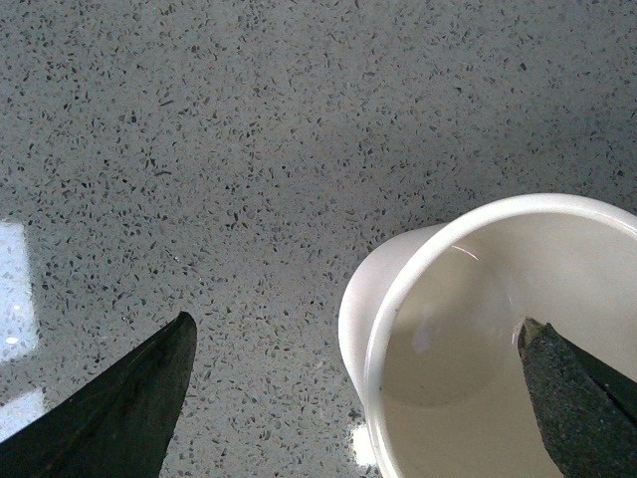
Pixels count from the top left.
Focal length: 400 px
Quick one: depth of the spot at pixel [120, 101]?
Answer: Close to 170 mm.
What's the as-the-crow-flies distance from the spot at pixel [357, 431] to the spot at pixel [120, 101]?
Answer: It's about 177 mm.
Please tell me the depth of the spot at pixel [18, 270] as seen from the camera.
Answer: It's 164 mm away.
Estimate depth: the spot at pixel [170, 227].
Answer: The depth is 169 mm.
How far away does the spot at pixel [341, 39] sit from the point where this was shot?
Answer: 179 mm, roughly.
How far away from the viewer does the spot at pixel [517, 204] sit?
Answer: It's about 89 mm away.
